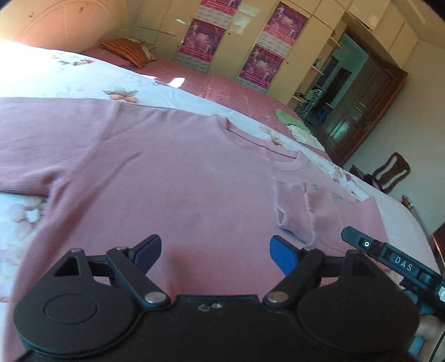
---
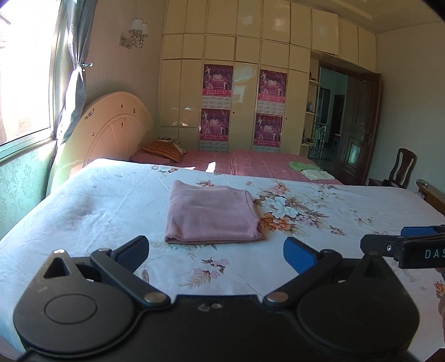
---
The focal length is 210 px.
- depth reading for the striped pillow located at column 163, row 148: 2.01 m
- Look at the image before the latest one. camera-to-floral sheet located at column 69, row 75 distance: 0.28 m
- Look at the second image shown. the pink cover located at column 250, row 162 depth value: 1.98 m
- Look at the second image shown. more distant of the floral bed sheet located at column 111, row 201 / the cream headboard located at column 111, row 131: the cream headboard
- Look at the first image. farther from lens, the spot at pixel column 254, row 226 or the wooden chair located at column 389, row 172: the wooden chair located at column 389, row 172
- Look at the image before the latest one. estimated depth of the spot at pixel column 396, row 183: 1.83 m
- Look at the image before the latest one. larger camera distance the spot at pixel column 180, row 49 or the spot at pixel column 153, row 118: the spot at pixel column 180, row 49
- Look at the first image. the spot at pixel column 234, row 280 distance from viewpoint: 0.17 m
